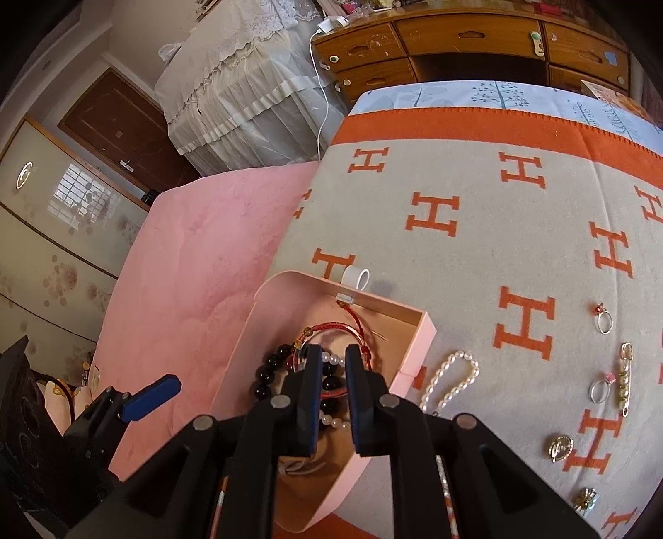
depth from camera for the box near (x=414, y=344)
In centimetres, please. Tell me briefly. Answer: 12.9 centimeters or so.
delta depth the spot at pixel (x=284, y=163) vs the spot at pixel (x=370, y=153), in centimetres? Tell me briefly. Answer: 108.3 centimeters behind.
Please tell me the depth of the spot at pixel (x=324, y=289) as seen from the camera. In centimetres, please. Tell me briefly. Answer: Estimated at 19.0 centimeters.
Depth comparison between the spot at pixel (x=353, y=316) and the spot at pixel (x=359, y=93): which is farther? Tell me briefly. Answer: Probably the spot at pixel (x=359, y=93).
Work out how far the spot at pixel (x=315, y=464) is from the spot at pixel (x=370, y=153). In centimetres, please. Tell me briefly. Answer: Roughly 32.6 centimeters in a straight line.
